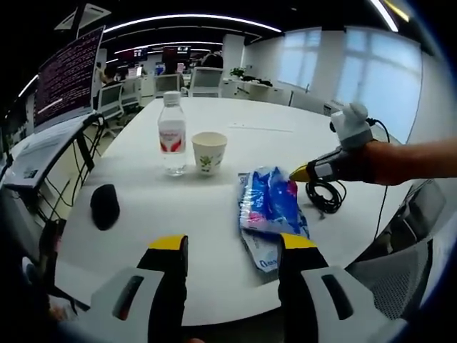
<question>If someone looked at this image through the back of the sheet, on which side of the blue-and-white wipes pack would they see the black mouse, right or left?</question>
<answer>right</answer>
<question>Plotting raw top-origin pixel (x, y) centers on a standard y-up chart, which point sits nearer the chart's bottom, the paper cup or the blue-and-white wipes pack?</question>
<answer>the paper cup</answer>
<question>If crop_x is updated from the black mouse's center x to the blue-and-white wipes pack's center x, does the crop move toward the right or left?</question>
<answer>right</answer>
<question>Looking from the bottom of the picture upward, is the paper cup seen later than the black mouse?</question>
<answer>yes</answer>
